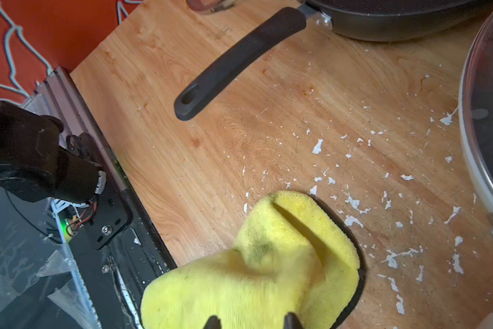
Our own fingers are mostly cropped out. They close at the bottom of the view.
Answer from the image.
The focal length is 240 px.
the black pan near (357, 19) side relative to gripper (left/right): right
end effector tip to the cloth near (288, 268) distance: 5.4 inches
the black pan near (357, 19) vertical offset from gripper line, end-effector frame: up: 4.9 inches
tool tip to the black pan near (357, 19) along axis: 9.2 inches
